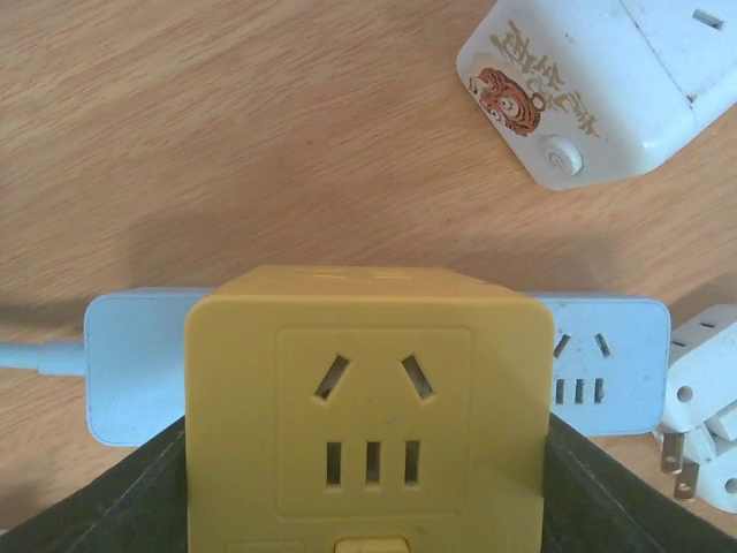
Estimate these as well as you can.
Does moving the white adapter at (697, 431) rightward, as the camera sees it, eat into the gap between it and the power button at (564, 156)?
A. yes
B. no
B
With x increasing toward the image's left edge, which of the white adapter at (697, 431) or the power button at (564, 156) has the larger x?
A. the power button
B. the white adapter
A
